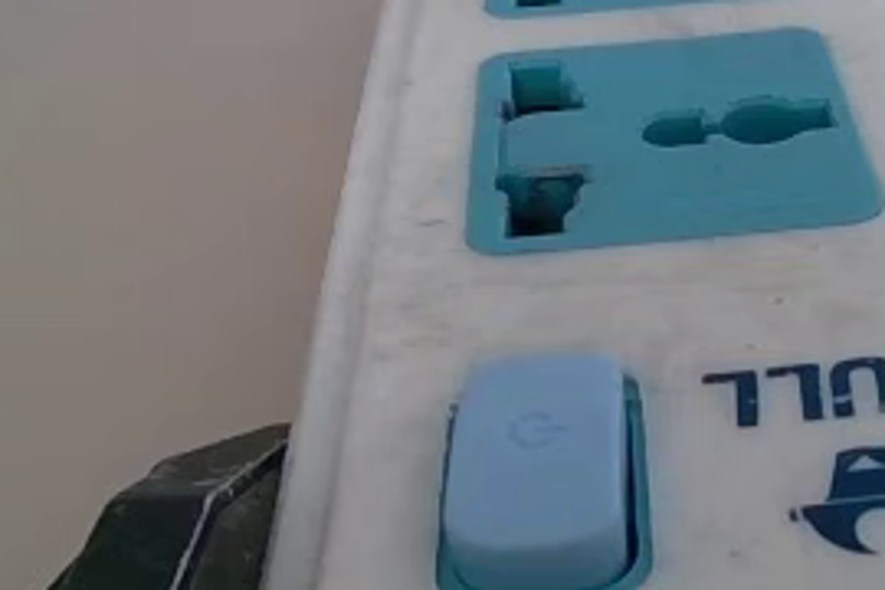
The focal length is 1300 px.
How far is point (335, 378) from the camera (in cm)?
8.4
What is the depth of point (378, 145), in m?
0.107
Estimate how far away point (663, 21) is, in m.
0.119
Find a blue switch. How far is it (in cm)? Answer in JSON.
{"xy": [539, 529], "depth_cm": 7.0}
